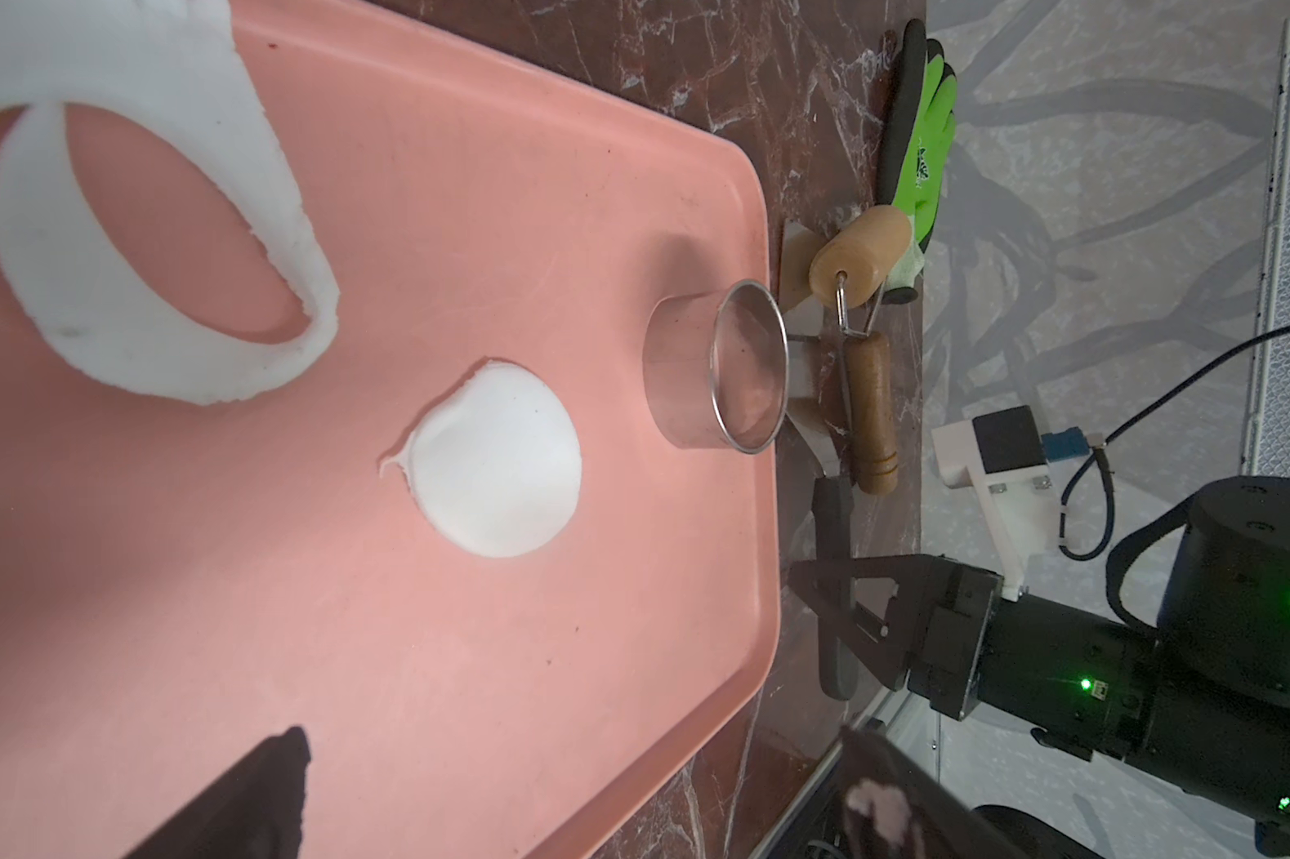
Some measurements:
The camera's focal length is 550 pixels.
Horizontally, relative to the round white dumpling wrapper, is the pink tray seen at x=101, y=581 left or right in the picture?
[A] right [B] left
B
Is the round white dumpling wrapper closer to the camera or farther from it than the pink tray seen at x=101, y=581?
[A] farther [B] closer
A
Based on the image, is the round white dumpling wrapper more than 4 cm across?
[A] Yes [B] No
A
